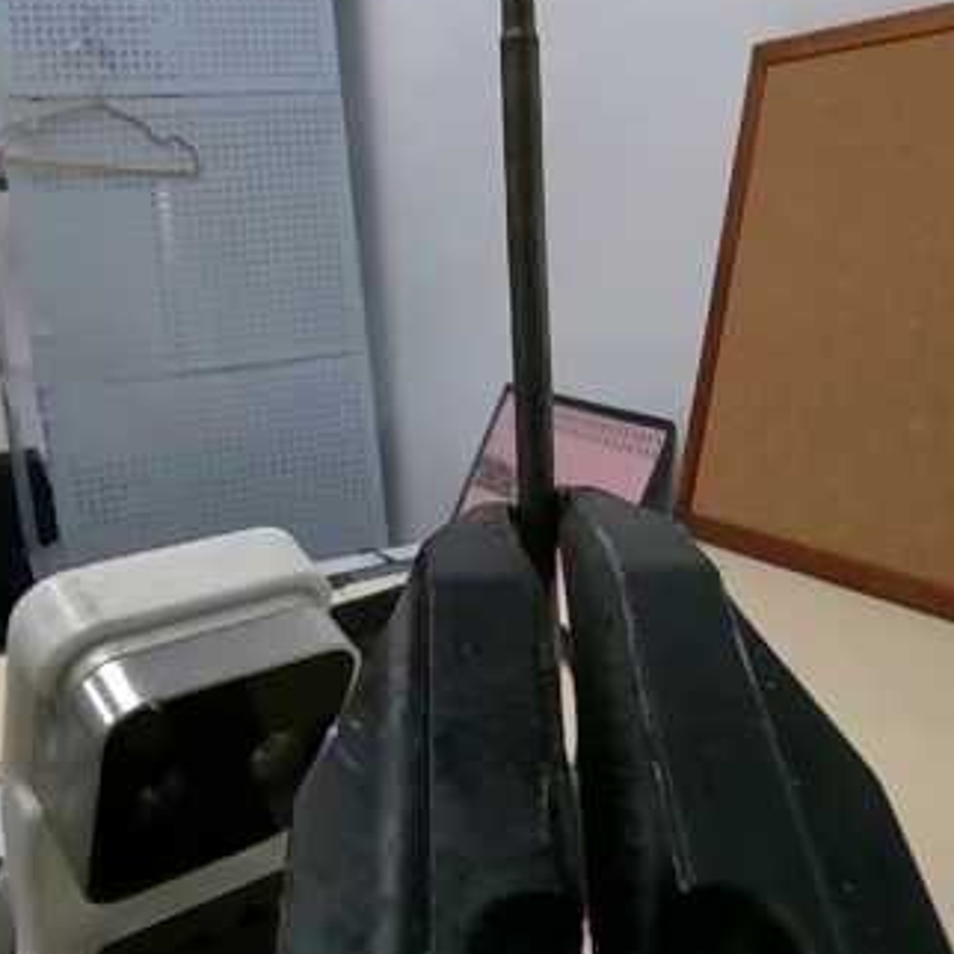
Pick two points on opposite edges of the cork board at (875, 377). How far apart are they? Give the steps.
Physical size ≈ 37.3 cm
Endpoints: (838, 582), (944, 8)
Size in the image = sqrt((944 - 838)^2 + (582 - 8)^2) = 584 px
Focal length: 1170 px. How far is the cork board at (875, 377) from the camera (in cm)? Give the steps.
Distance from the camera = focal length * physical size / size in the image = 1170 * 37.3 / 584 = 74.7 cm
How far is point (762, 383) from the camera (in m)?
0.832
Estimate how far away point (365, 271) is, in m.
1.576
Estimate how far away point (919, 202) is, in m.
0.737
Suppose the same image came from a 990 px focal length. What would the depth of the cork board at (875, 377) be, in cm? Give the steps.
Distance from the camera = focal length * physical size / size in the image = 990 * 37.3 / 584 = 63.2 cm
